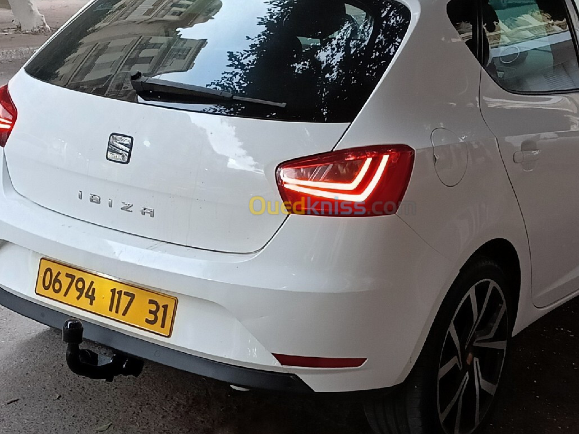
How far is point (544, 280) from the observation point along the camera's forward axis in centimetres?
366

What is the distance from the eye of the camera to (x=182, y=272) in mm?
2905

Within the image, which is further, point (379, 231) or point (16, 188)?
point (16, 188)

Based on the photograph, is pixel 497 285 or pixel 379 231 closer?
pixel 379 231

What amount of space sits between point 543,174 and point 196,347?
1357 millimetres

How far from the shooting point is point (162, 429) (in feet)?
11.7

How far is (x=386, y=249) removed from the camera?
110 inches

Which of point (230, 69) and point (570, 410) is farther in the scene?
point (570, 410)

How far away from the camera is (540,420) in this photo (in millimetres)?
3726

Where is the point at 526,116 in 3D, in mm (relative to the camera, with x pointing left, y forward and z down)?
(-805, 3377, -342)

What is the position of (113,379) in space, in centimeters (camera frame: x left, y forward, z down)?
(62, 357, 57)

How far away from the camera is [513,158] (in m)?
3.26

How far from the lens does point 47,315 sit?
10.7 ft

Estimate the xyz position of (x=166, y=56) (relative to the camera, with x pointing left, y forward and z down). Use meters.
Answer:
(0.39, 3.19, -0.51)

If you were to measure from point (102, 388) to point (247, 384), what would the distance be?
114 cm

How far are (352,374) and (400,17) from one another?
1091mm

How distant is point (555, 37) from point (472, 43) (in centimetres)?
67

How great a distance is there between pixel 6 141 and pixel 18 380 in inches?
39.3

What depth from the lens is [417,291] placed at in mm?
2892

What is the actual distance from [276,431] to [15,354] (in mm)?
1227

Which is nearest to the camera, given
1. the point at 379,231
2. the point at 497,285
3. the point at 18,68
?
the point at 379,231

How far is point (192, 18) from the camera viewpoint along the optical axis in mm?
3262

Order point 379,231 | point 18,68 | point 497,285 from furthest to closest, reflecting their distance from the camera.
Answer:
point 18,68
point 497,285
point 379,231
